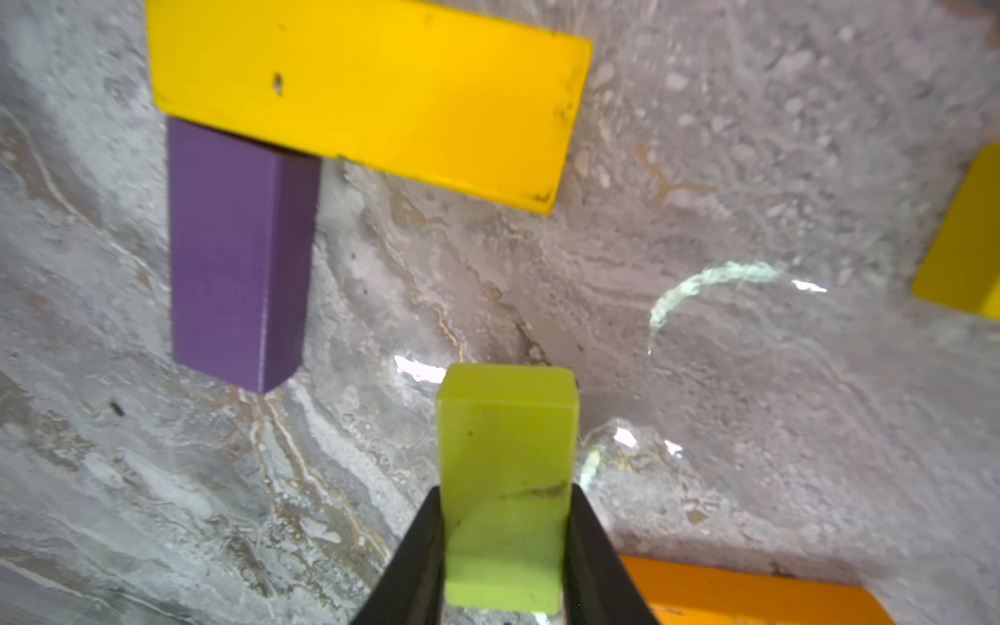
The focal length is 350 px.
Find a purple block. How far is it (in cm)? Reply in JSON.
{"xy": [237, 254], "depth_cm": 8.4}
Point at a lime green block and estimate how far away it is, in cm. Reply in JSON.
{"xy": [505, 426], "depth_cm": 7.3}
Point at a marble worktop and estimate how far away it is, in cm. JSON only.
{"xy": [730, 378], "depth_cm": 9.1}
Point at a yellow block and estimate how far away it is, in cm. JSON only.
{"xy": [367, 91], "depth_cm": 7.0}
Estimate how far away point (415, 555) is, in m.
0.07
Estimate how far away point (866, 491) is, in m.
0.10
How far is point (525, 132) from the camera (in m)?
0.07
